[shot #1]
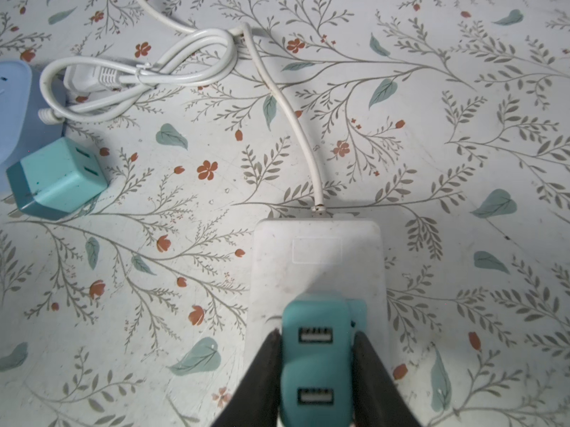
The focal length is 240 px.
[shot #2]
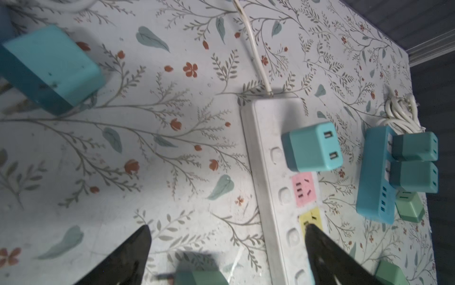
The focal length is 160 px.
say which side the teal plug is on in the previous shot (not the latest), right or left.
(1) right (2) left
(2) left
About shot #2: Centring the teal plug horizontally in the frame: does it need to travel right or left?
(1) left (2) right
(1) left
